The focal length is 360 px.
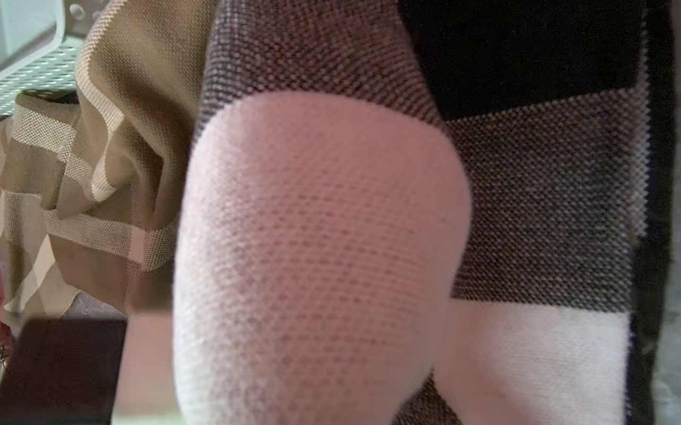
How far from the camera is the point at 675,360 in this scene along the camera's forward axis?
0.165 metres

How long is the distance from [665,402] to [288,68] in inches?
7.78

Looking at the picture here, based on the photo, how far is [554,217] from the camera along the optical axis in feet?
0.555

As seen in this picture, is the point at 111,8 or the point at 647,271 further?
the point at 111,8

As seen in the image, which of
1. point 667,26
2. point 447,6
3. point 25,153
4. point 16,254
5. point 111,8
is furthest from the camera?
point 16,254

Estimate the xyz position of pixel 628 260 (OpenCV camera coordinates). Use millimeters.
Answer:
(110, 18, 161)

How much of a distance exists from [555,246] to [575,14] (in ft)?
0.284

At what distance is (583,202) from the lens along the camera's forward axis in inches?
6.51

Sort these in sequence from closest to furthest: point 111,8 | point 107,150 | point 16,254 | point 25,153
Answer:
point 111,8 → point 107,150 → point 25,153 → point 16,254

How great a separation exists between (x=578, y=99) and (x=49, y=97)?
438 millimetres

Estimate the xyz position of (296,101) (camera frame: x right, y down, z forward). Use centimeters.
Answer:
(-1.0, -2.2, 7.8)

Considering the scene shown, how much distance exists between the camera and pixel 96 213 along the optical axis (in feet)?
1.088

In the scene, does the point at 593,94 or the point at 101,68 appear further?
the point at 101,68

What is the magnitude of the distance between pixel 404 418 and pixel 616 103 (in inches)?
5.45

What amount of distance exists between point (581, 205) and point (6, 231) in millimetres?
666

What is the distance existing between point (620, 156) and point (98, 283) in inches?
16.56

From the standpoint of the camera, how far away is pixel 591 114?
0.535 feet

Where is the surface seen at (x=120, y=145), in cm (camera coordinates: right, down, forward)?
(-17.9, -5.1, 26.7)

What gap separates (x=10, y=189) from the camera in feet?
1.087

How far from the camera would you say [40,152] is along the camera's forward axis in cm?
32.6

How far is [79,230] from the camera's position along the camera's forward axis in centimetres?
34.3

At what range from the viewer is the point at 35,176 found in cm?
33.5

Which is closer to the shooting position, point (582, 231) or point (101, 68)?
point (582, 231)
